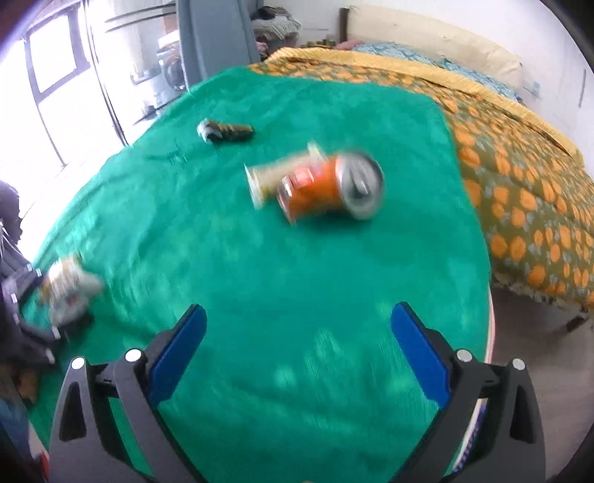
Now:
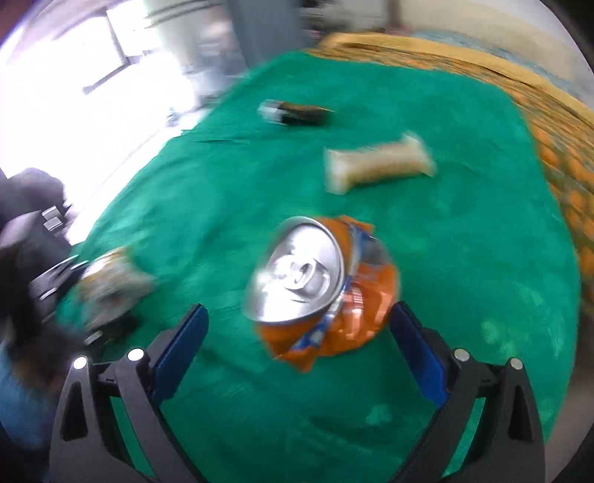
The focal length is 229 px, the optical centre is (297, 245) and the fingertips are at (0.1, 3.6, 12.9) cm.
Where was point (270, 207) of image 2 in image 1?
[198, 216]
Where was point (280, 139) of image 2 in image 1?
[209, 155]
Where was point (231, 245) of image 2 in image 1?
[165, 249]
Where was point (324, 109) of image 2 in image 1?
[248, 126]
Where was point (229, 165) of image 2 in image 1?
[164, 180]
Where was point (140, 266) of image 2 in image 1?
[91, 270]
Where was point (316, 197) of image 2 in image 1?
[239, 207]
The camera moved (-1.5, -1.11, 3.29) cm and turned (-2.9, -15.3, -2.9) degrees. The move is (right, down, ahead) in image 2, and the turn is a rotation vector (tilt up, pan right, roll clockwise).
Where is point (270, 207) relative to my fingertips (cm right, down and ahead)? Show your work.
In image 1: (198, 216)
Lens distortion: small
With the camera's turn undone = (198, 216) rotated by (2.9, 15.3, 2.9) degrees = (266, 203)
Shift in x = 266 − 270 = -4 px, too small to triangulate
Estimated depth ≈ 20.4 cm
Right of the camera = (x − centre x) × depth ÷ focal length = (270 − 297) × 20.4 ÷ 229 = -2.4 cm
Down from the camera = (y − centre y) × depth ÷ focal length = (207 − 245) × 20.4 ÷ 229 = -3.4 cm
Offset = (right, down, depth) − fingertips = (-2.4, -3.4, 20.4) − (0.1, 3.6, 12.9) = (-2.5, -7.0, 7.5) cm
Between the fingers? no
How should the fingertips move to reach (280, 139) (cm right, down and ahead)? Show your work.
In image 1: (209, 155)
Lens distortion: too large to triangulate
Estimated depth ≈ 27.5 cm
Right of the camera ≈ -2.2 cm
Down from the camera ≈ -13.8 cm
Offset = (right, down, depth) − fingertips = (-2.2, -13.8, 27.5) − (0.1, 3.6, 12.9) = (-2.3, -17.4, 14.6) cm
Between the fingers? no
